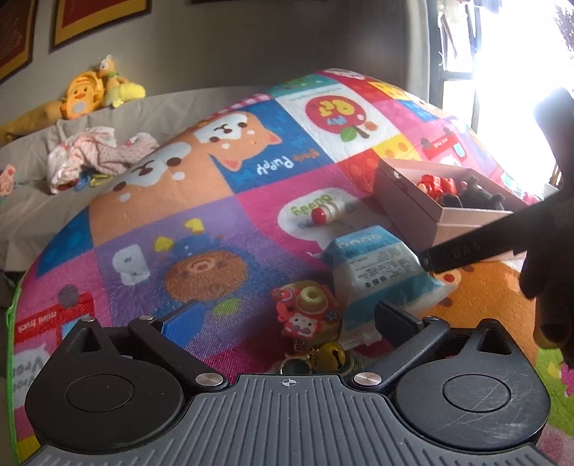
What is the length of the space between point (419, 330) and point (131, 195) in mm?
346

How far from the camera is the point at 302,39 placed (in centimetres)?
107.0

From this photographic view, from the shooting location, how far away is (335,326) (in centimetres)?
17.7

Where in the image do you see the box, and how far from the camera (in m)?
(405,200), 0.308 m

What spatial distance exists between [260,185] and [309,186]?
3.02 inches

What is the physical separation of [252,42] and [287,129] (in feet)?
3.18

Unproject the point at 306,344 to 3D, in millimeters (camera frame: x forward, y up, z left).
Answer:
(171, -73, -13)

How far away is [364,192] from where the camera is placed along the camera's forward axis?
429mm

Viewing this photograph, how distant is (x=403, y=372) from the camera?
0.07 m

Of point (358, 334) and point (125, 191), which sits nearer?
point (358, 334)

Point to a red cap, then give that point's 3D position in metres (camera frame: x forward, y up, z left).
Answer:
(319,216), at (0.334, 0.025, -0.040)

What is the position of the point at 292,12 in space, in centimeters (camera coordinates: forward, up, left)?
(99.7, 112.3, -2.7)

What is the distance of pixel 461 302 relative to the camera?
0.698 ft

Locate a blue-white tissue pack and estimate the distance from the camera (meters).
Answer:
[380, 265], 0.193 meters

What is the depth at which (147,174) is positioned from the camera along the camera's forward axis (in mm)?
334

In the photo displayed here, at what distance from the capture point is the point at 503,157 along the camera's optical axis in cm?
206.4

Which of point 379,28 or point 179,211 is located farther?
point 379,28

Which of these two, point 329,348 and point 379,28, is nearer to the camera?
point 329,348

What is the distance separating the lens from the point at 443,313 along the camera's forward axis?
20.3 centimetres

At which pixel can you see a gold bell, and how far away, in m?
(330, 358), 0.156 m

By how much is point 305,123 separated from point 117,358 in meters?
0.50
